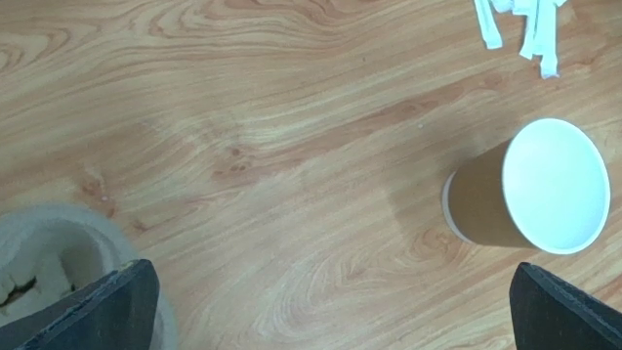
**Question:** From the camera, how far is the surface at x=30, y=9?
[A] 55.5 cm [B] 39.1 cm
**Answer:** B

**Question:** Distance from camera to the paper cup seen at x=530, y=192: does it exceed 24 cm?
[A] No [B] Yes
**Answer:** B

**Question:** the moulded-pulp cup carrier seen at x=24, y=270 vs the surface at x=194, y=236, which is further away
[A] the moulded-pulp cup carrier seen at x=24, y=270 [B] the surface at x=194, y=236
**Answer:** B

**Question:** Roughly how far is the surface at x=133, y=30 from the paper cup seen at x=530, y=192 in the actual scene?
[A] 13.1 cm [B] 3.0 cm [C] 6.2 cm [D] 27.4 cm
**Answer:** D

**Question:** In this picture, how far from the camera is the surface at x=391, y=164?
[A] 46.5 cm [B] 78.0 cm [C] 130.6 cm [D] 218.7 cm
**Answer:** A

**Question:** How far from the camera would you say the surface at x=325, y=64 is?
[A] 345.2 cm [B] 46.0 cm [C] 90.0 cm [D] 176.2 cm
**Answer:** B

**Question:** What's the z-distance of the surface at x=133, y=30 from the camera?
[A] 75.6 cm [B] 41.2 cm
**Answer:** B

